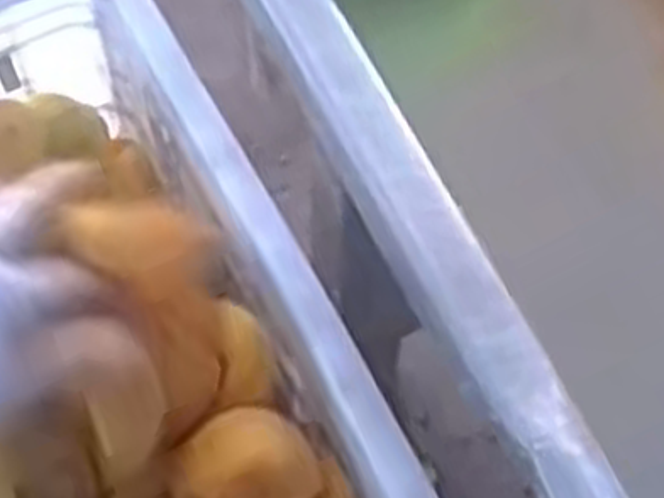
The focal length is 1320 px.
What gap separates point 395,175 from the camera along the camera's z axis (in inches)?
14.53

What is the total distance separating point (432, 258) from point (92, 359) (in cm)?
18.9

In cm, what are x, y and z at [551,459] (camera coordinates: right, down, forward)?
(5.4, 5.1, 32.6)

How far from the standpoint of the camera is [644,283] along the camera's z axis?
0.460 m

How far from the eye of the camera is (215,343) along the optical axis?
0.577 meters

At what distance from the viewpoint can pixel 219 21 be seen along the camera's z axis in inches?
34.81

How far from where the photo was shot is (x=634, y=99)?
473 mm

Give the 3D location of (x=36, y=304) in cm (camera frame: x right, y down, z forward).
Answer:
(-11.3, 2.1, 50.9)

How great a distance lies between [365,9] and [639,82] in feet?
0.345

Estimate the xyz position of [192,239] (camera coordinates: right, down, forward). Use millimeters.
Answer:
(-60, -4, 568)

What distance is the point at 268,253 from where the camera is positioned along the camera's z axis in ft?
1.790

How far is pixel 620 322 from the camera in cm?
46.0

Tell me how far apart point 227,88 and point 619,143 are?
44.8cm

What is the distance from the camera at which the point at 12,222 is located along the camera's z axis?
52.4cm

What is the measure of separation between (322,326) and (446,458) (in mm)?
246

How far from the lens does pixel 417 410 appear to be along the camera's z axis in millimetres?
755
